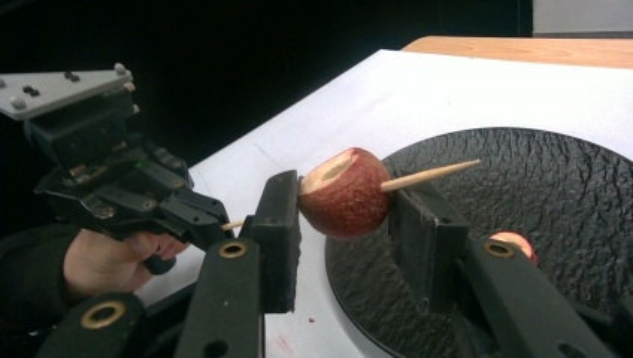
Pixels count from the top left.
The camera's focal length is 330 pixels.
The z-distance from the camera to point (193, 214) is 0.168 metres.
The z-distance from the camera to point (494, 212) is 0.230 metres.
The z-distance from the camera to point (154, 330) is 0.060 metres.
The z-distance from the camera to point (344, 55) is 0.846 metres.
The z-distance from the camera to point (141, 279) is 0.260 metres.
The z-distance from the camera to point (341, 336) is 0.217 metres.
